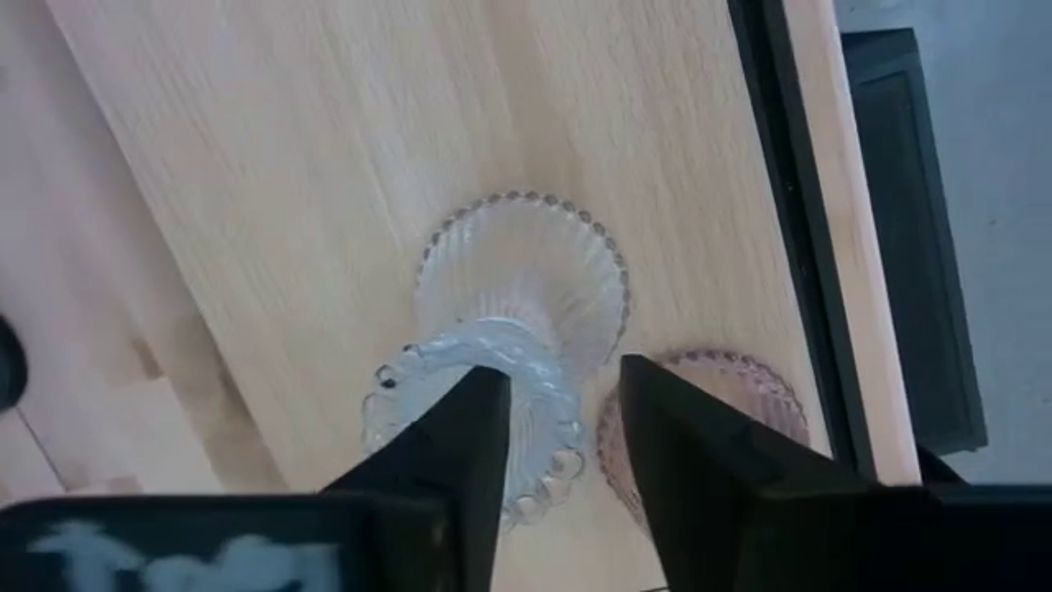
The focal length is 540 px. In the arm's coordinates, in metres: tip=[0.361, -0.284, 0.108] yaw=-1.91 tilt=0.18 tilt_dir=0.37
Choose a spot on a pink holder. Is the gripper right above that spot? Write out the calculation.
Pink holder: pixel (750, 393)
Spot straight below the gripper: (576, 315)
Error right in the picture ≈ 0.054 m
Error up in the picture ≈ -0.024 m
Picture right, in the arm's axes = (cos(yaw), sin(yaw)) = (cos(-1.91), sin(-1.91)) = (-0.333, -0.943)
Picture up, in the arm's axes = (-sin(yaw), cos(yaw)) = (0.943, -0.333)
Move = error right · picture right + error up · picture up = 0.054 · (-0.333, -0.943) + (-0.024) · (0.943, -0.333) = (-0.041, -0.043) m
Target = tip + move = (0.361, -0.284) + (-0.041, -0.043) = (0.320, -0.327) m
Distance to move = √((-0.041)² + (-0.043)²) = 0.059 m
Lined up (within 0.02 m)? 0.059 ≥ 0.02, so no
